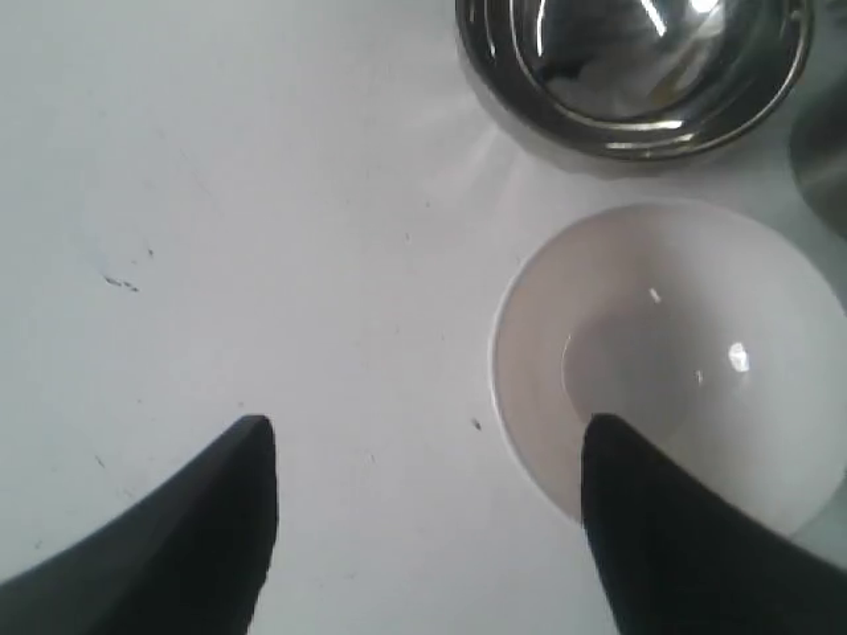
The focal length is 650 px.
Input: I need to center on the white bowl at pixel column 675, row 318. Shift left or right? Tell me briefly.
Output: Right, I think.
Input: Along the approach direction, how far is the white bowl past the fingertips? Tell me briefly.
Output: Around 13.4 centimetres forward.
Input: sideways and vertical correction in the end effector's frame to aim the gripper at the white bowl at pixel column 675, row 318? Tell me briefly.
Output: The gripper should go 9.7 centimetres right and 2.8 centimetres down.
